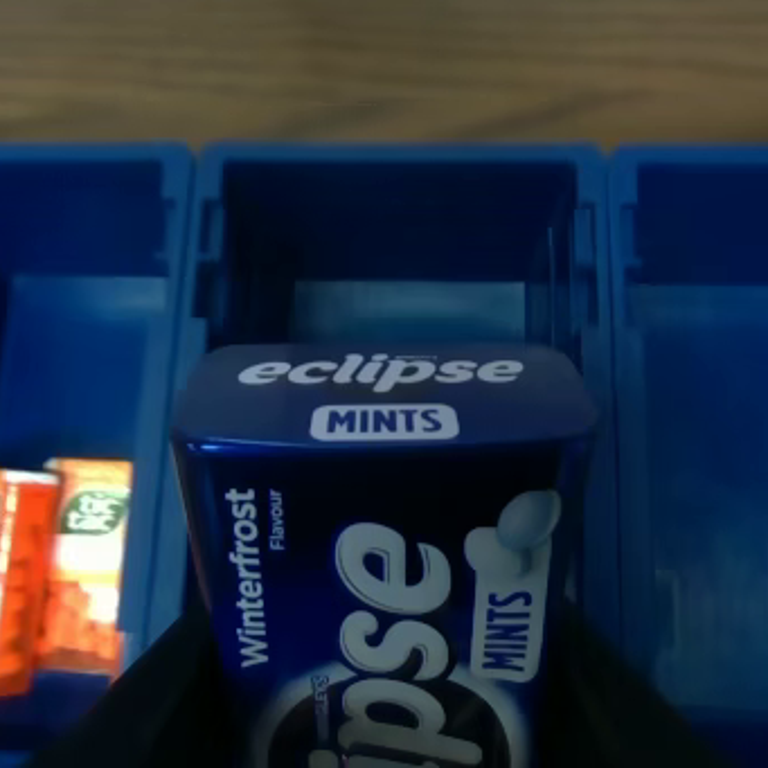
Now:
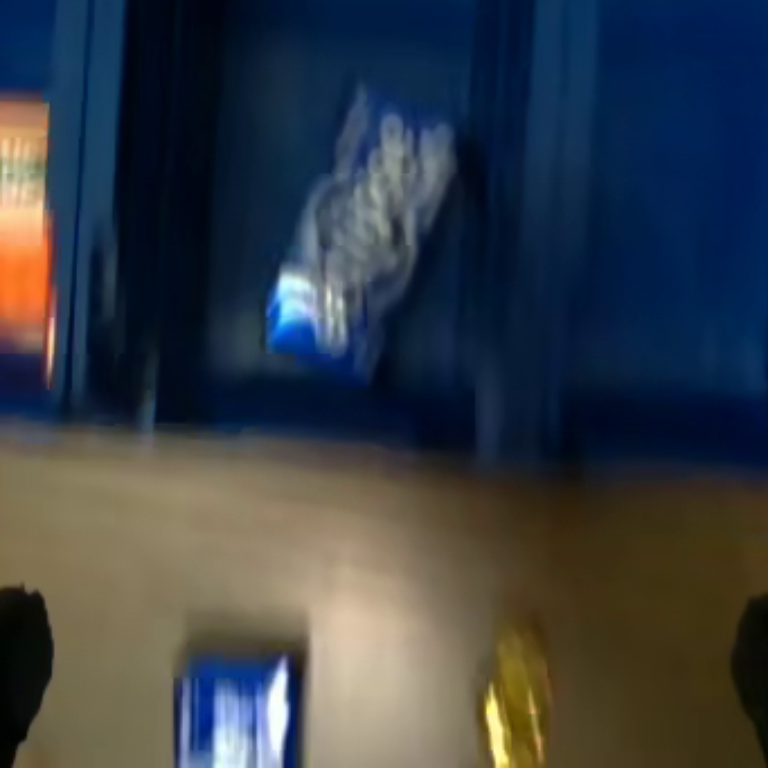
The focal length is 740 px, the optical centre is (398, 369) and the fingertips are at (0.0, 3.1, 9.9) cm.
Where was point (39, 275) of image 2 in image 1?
[111, 609]
